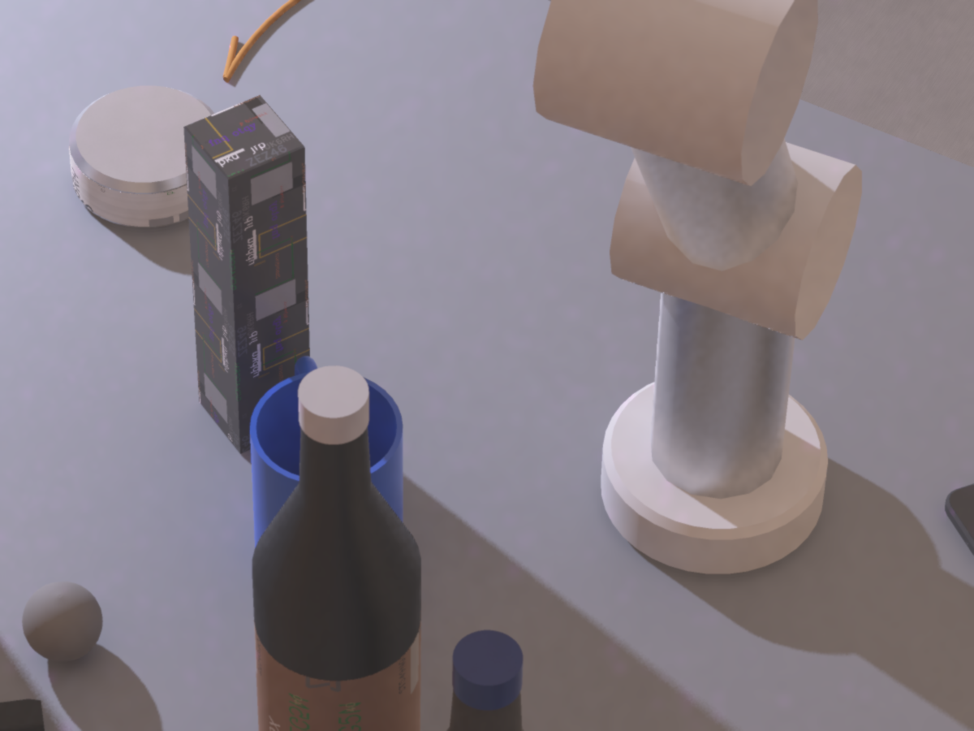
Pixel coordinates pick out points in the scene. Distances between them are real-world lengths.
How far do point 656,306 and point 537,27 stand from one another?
0.758ft

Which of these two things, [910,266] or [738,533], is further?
[910,266]

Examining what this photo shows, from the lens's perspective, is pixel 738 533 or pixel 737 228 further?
pixel 738 533

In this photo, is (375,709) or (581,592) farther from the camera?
(581,592)

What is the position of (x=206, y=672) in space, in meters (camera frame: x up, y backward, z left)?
(-0.153, -1.921, 0.139)

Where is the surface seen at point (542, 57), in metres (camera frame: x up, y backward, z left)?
(0.130, -1.628, -0.023)

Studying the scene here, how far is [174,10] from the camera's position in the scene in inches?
88.60

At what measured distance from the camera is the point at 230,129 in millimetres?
1892

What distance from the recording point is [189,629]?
6.362 ft

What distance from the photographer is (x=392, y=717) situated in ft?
5.791

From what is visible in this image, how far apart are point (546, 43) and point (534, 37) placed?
2.025ft

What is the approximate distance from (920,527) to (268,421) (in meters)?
0.344

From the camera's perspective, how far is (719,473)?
76.52 inches

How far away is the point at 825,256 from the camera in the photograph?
6.044 feet

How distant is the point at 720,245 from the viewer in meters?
1.790

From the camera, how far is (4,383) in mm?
2050

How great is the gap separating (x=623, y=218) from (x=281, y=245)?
192 mm
